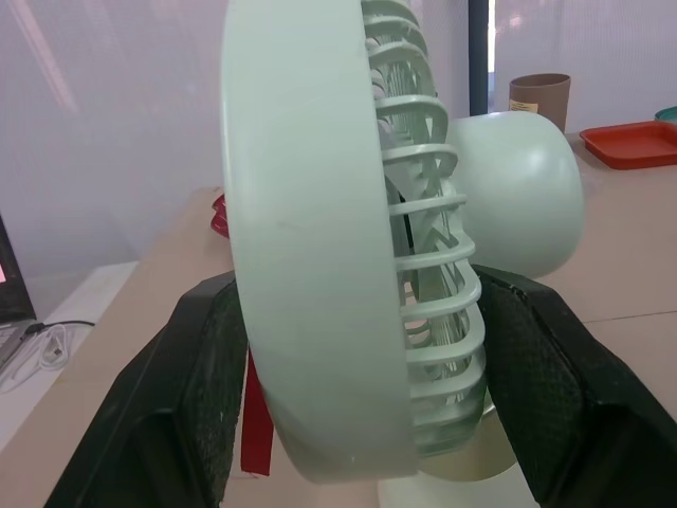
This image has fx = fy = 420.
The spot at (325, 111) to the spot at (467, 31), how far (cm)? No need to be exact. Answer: approx. 72 cm
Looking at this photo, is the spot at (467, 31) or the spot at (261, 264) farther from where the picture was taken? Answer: the spot at (467, 31)
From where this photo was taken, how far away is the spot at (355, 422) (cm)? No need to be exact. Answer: approx. 7 cm
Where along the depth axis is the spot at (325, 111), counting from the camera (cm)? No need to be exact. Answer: approx. 7 cm
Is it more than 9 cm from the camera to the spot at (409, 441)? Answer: no
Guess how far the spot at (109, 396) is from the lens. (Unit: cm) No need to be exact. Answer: approx. 6 cm
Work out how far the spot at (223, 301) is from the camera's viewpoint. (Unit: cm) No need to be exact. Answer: approx. 8 cm
